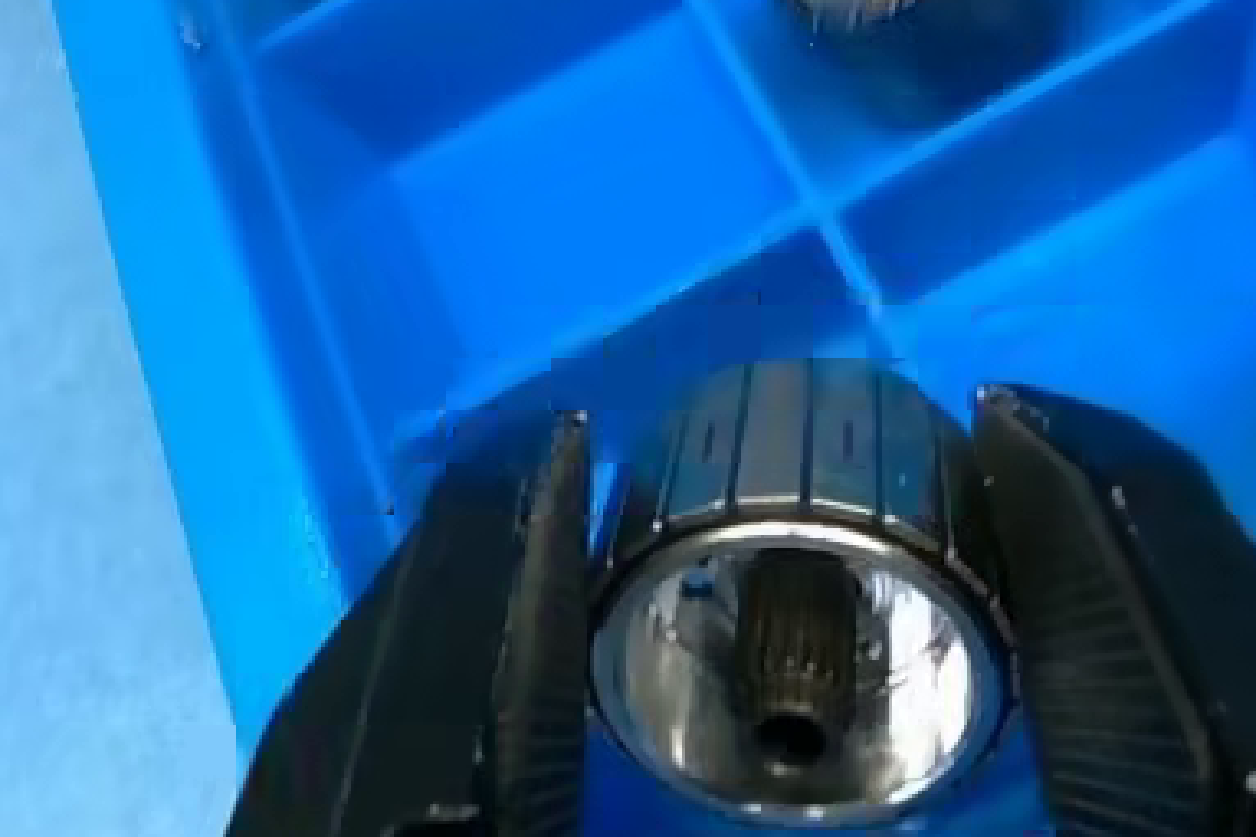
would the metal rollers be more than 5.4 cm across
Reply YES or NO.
NO
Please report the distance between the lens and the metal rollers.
9.6 cm
